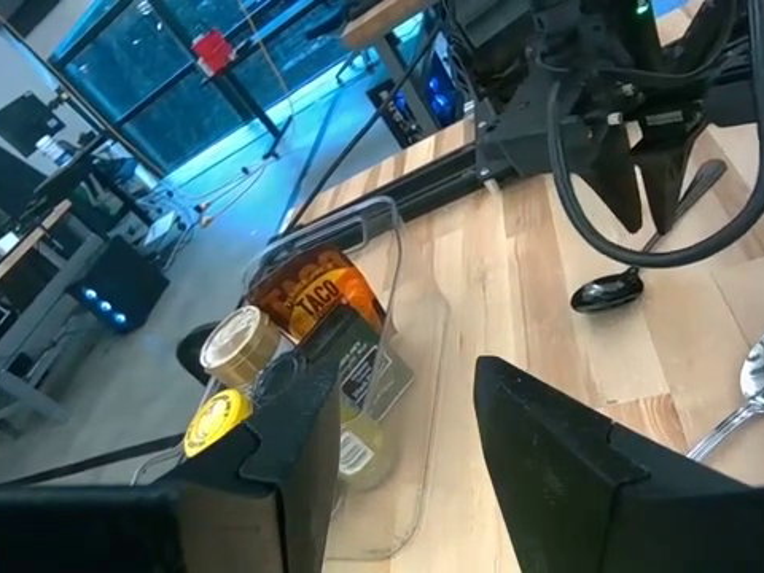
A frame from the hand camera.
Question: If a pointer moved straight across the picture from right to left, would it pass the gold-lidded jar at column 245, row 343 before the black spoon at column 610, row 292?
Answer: no

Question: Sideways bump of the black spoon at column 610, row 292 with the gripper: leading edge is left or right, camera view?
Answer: right

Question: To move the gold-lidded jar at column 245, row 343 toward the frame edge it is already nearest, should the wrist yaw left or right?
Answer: right

